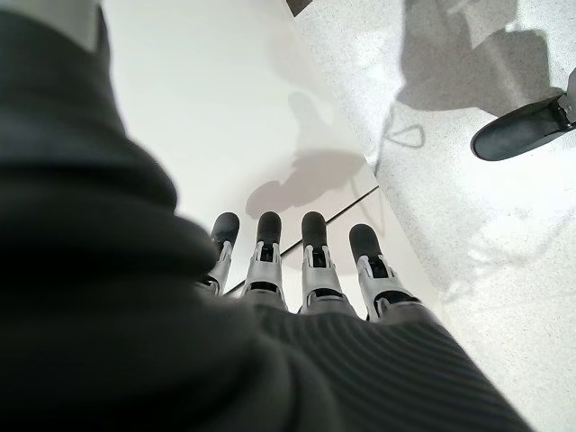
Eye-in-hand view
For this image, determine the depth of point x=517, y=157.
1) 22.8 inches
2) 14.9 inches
2
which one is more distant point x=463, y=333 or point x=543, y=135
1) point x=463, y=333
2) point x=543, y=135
1
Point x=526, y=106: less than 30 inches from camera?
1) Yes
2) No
1
